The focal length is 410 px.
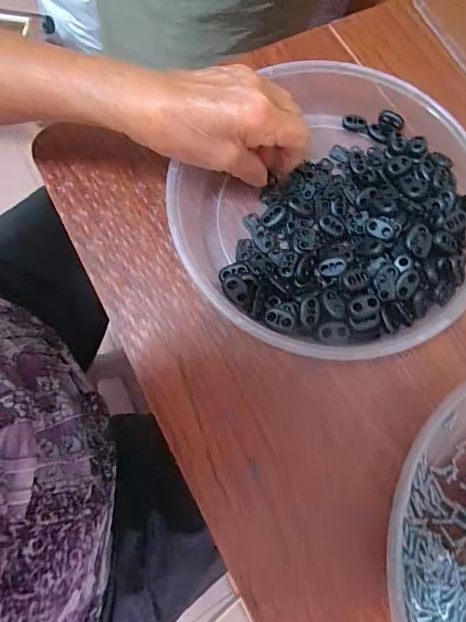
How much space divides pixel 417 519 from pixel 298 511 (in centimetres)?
7.2

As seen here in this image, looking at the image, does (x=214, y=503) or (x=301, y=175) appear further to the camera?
(x=301, y=175)

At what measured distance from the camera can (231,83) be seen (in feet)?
0.77

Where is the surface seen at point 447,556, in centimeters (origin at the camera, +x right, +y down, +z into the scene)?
(13.0, 14.5, 24.2)

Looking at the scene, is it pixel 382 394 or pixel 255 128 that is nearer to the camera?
pixel 255 128

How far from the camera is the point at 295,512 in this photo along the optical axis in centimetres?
26.6

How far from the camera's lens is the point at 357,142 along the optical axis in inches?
12.41

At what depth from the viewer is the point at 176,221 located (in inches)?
10.50

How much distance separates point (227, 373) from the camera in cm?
28.8

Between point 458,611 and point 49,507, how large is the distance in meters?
0.25

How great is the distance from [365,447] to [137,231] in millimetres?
221

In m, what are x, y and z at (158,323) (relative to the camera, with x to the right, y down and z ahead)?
(-0.047, 0.006, 0.298)

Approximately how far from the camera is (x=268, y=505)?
0.882 ft

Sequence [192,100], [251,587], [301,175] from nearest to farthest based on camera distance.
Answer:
[192,100]
[251,587]
[301,175]

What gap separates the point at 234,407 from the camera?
0.930 ft

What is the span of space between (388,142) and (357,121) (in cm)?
3.2

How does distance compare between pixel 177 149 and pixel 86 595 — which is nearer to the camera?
pixel 177 149

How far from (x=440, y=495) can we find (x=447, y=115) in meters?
0.27

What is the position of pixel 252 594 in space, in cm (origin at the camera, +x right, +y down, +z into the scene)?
(1.6, 16.2, 25.9)

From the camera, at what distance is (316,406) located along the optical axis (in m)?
0.28

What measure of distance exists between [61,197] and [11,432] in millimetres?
160

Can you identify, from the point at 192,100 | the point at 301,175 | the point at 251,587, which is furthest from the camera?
the point at 301,175

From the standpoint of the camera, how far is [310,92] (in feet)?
1.12
